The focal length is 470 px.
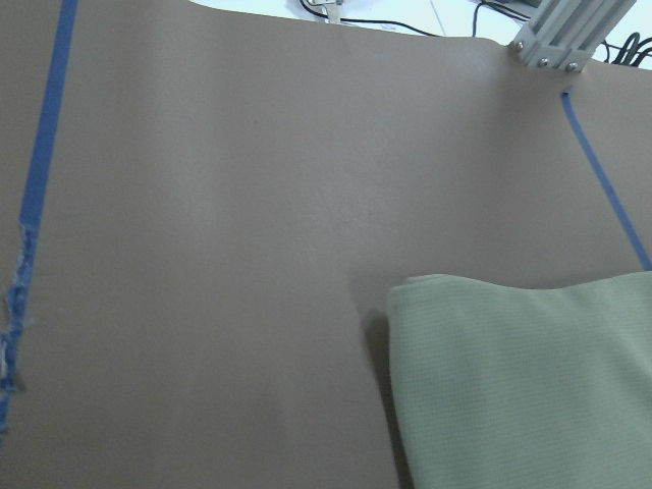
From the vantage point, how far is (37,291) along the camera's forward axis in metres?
0.225

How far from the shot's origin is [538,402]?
264mm

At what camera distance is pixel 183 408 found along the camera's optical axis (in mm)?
217

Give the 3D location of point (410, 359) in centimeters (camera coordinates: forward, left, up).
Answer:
(24.8, -4.4, -5.9)

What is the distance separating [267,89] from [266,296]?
0.520 ft

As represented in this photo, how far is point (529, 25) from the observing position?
0.417 meters

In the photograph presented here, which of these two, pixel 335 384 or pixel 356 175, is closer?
pixel 335 384

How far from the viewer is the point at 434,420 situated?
239mm

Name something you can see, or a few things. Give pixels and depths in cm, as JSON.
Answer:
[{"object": "shirt", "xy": [531, 387], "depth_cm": 26.7}]

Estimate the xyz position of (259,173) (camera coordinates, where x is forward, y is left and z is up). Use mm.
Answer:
(294, 42, 46)

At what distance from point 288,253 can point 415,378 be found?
97 mm

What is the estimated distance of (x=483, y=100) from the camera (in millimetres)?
389

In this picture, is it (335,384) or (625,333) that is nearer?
(335,384)

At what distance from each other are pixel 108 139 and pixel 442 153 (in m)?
0.223

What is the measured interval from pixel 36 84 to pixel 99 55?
0.146ft

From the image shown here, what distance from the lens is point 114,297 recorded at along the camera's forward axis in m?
0.233

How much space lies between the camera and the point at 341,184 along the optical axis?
0.307 m

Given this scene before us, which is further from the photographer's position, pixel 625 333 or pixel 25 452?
pixel 625 333
